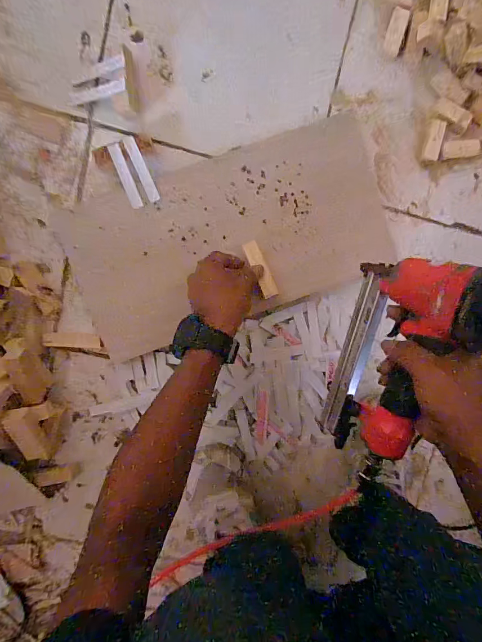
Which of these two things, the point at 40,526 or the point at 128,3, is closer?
the point at 128,3

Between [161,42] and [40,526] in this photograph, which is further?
[40,526]

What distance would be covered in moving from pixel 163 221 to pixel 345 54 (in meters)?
0.330

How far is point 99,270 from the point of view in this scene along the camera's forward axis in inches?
18.71

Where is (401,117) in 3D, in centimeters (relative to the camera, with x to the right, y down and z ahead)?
(22.3, -27.6, 47.0)

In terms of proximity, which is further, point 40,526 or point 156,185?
point 40,526

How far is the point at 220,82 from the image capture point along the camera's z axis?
0.470 metres

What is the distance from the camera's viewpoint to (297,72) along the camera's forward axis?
0.468 meters

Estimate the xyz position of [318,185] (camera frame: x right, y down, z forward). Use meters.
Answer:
(0.110, -0.183, 0.469)

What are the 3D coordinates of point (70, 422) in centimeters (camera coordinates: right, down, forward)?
(-25.0, 15.3, 50.6)

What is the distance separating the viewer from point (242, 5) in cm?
46.6

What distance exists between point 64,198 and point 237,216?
0.764 ft

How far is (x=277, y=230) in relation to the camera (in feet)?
1.518

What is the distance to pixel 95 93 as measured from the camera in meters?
0.468

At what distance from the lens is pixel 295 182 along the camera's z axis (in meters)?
0.461

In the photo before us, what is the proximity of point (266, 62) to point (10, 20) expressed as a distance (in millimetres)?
318

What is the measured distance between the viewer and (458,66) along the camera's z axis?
1.467 ft

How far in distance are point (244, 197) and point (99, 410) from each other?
14.43 inches

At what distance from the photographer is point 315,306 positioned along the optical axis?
481 millimetres

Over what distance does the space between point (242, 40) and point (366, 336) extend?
1.368 feet

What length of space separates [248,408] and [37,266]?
34.6cm
